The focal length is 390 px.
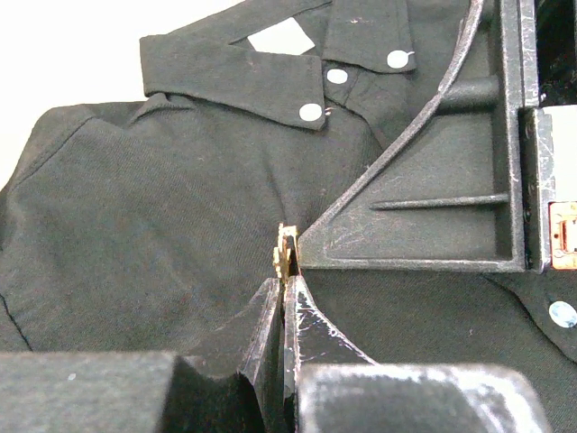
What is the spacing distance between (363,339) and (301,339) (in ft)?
0.266

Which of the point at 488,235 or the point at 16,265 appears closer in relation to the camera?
the point at 488,235

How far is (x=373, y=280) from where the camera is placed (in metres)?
0.171

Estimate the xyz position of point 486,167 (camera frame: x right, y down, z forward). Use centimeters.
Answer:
(6.9, -1.7, 13.2)

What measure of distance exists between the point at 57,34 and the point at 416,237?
0.813ft

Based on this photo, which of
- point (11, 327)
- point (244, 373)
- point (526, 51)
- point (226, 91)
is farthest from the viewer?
point (226, 91)

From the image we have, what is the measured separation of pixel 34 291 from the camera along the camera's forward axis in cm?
15.0

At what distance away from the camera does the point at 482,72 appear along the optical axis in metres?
0.131

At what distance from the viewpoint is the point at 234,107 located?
0.683 feet

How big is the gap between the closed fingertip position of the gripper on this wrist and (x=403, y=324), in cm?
5.5

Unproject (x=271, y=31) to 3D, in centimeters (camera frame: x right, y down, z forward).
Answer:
(-1.0, -11.3, 23.8)

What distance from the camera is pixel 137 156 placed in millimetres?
184

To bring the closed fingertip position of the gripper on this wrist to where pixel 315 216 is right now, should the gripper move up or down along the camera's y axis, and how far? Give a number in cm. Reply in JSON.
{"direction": "up", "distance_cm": 2.6}

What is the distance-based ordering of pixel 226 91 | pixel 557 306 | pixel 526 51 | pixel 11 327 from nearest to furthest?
pixel 526 51 → pixel 11 327 → pixel 557 306 → pixel 226 91

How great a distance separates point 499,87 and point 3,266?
19.3cm

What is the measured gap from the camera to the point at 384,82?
214 mm

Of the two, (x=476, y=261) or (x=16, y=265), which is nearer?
(x=476, y=261)

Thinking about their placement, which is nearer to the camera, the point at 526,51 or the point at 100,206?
the point at 526,51

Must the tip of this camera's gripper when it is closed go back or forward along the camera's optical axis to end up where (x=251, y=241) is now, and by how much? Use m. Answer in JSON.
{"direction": "forward", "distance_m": 0.030}

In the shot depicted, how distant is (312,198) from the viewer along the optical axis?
185mm

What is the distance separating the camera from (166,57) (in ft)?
0.745

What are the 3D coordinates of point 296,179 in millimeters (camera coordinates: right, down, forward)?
(4, -18, 188)

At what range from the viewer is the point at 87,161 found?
7.10 inches

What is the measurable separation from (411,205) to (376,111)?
0.275ft

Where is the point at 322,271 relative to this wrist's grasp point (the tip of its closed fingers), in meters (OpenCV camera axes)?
(0.016, -0.002, 0.024)

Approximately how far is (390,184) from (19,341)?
0.482 feet

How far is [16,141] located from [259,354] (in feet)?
0.666
